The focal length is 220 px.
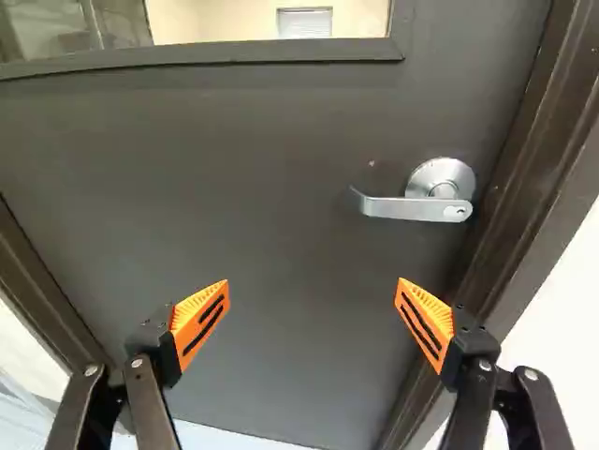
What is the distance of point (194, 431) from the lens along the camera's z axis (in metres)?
0.789

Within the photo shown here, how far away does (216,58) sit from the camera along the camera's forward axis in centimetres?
26.2

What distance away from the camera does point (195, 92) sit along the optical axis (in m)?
0.289

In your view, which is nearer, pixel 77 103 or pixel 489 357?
pixel 489 357

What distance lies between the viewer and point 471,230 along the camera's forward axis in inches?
12.29

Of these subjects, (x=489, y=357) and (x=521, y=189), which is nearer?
(x=489, y=357)

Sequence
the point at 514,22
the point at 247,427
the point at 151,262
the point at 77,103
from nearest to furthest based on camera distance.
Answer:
the point at 514,22
the point at 77,103
the point at 151,262
the point at 247,427

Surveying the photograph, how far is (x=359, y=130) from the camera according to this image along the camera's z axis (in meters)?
0.281

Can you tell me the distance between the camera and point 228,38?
255 millimetres

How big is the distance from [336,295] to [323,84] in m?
0.329

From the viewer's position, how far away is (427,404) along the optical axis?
0.422 m

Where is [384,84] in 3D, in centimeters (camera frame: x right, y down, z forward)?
(8.9, -17.3, 25.5)

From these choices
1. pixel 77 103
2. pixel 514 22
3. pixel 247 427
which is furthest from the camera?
pixel 247 427

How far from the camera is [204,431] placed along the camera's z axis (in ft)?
2.586

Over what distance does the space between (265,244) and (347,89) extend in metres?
0.253

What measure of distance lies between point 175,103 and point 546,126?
16.87 inches

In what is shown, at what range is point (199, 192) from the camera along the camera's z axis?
1.165 feet

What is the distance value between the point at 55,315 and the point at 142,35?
2.125 ft

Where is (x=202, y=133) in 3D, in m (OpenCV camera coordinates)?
(-0.147, -0.142, 0.311)

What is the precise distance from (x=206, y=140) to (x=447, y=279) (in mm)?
429

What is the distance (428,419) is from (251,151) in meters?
0.583

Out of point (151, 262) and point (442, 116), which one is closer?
point (442, 116)

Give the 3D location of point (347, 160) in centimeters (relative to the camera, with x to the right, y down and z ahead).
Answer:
(5.5, -10.0, 30.0)
